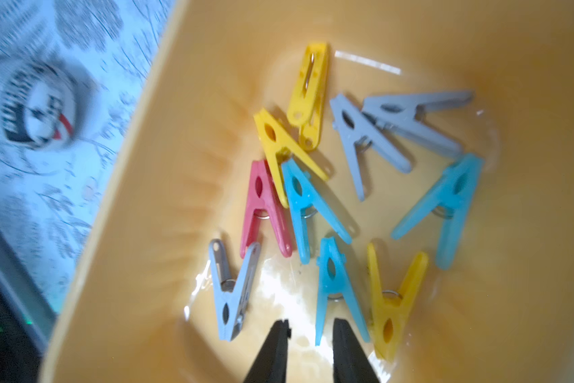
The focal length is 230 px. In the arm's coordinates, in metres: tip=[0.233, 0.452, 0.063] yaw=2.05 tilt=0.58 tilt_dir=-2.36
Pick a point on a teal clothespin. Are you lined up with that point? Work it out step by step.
Teal clothespin: pixel (334, 282)
Spot straight below the gripper: (322, 304)
Error right in the picture ≈ 0.008 m
Error up in the picture ≈ 0.013 m
Picture right, in the arm's axes = (cos(yaw), sin(yaw)) = (cos(2.05), sin(2.05)) = (-0.461, 0.887)
Picture up, in the arm's axes = (-sin(yaw), cos(yaw)) = (-0.887, -0.461)
Move = error right × picture right + error up × picture up = 0.008 × (-0.461, 0.887) + 0.013 × (-0.887, -0.461) = (-0.015, 0.001) m
Goal = tip + move = (0.233, 0.452) + (-0.015, 0.001) = (0.218, 0.453) m
Distance to move = √((-0.015)² + 0.001²) = 0.015 m
Lined up (within 0.02 m)? 0.015 < 0.02, so yes
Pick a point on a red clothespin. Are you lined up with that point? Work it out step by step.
Red clothespin: pixel (262, 197)
Spot straight below the gripper: (322, 304)
Error right in the picture ≈ -0.034 m
Error up in the picture ≈ 0.056 m
Picture right, in the arm's axes = (cos(yaw), sin(yaw)) = (cos(2.05), sin(2.05)) = (-0.461, 0.887)
Picture up, in the arm's axes = (-sin(yaw), cos(yaw)) = (-0.887, -0.461)
Move = error right × picture right + error up × picture up = -0.034 × (-0.461, 0.887) + 0.056 × (-0.887, -0.461) = (-0.034, -0.056) m
Goal = tip + move = (0.233, 0.452) + (-0.034, -0.056) = (0.199, 0.396) m
Distance to move = √((-0.034)² + (-0.056)²) = 0.066 m
Lined up (within 0.02 m)? 0.066 ≥ 0.02, so no
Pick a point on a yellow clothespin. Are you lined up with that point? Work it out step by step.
Yellow clothespin: pixel (390, 309)
Spot straight below the gripper: (322, 304)
Error right in the picture ≈ 0.037 m
Error up in the picture ≈ 0.001 m
Picture right, in the arm's axes = (cos(yaw), sin(yaw)) = (cos(2.05), sin(2.05)) = (-0.461, 0.887)
Picture up, in the arm's axes = (-sin(yaw), cos(yaw)) = (-0.887, -0.461)
Move = error right × picture right + error up × picture up = 0.037 × (-0.461, 0.887) + 0.001 × (-0.887, -0.461) = (-0.018, 0.032) m
Goal = tip + move = (0.233, 0.452) + (-0.018, 0.032) = (0.215, 0.484) m
Distance to move = √((-0.018)² + 0.032²) = 0.037 m
Lined up (within 0.02 m)? 0.037 ≥ 0.02, so no
